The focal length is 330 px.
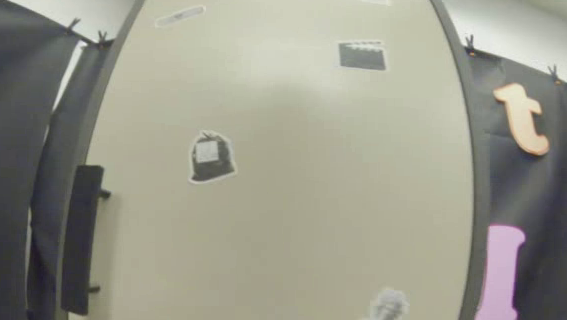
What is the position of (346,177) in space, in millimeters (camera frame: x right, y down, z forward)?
(48, 14, 240)

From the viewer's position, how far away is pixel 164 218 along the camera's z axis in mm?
241

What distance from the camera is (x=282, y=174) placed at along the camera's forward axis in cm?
24.6

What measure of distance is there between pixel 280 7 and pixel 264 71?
0.108 meters

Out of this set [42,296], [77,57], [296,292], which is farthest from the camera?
[77,57]

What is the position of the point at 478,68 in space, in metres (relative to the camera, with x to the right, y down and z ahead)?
(0.647, -0.393, 0.889)

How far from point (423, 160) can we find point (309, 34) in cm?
17.0

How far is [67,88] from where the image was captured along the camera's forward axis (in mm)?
999

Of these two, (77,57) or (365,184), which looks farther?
(77,57)

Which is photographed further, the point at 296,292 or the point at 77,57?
the point at 77,57

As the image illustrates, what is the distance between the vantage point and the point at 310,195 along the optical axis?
23.8 cm

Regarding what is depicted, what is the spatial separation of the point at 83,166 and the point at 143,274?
0.116m

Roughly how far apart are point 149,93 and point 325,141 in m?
0.175

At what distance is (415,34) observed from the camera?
288 millimetres

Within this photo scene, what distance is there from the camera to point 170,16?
334 mm

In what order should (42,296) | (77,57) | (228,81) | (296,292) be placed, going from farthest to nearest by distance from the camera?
(77,57)
(42,296)
(228,81)
(296,292)

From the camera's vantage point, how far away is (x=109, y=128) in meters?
0.279

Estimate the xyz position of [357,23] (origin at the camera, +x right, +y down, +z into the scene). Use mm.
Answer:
(79, -164, 299)

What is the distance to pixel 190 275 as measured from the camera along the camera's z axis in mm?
222

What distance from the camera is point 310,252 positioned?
0.223 metres

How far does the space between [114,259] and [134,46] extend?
265mm

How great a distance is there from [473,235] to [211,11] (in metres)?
0.356

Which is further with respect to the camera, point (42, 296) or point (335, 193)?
point (42, 296)
